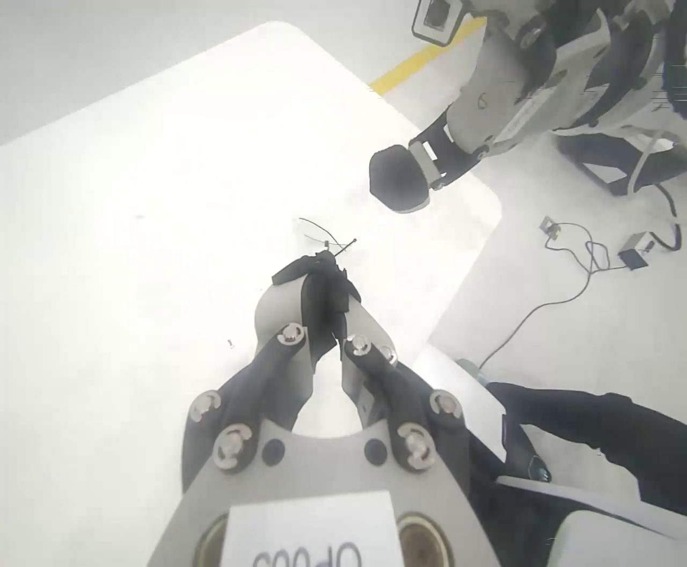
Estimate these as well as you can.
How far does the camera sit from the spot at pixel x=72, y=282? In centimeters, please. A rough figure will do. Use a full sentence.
The depth of the spot at pixel x=72, y=282 is 28 cm.
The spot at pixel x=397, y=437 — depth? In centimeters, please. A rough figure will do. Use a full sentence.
The z-distance from the camera to the spot at pixel x=397, y=437 is 6 cm.
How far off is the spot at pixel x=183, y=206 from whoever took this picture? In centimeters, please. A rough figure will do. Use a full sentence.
The distance from the camera to the spot at pixel x=183, y=206 is 33 cm.
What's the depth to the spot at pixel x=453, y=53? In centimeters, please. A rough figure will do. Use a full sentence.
The z-distance from the camera to the spot at pixel x=453, y=53 is 169 cm.
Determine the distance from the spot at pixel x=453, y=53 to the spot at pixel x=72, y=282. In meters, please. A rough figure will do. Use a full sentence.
The distance of the spot at pixel x=453, y=53 from the spot at pixel x=72, y=282 is about 2.45 m.
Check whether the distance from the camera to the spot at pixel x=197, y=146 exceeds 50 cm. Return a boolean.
False
